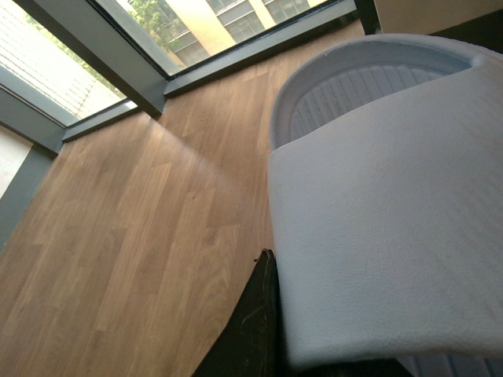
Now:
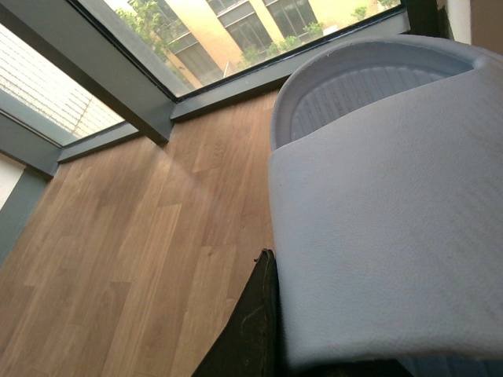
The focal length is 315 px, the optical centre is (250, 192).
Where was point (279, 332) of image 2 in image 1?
on the gripper
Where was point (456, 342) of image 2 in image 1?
on the gripper
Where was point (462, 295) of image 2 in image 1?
on the gripper
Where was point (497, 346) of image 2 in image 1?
on the gripper
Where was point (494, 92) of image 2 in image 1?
on the gripper
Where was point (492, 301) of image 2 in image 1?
on the gripper
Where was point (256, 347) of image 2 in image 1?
on the gripper
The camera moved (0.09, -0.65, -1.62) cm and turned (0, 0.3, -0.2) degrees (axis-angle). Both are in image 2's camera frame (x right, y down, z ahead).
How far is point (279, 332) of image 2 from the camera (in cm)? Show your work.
Same point in image 1: it moves with the camera, so can't triangulate
Estimated depth ~ 6.5 cm
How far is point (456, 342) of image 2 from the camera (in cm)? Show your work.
Same point in image 1: it moves with the camera, so can't triangulate
Estimated depth ~ 5.8 cm
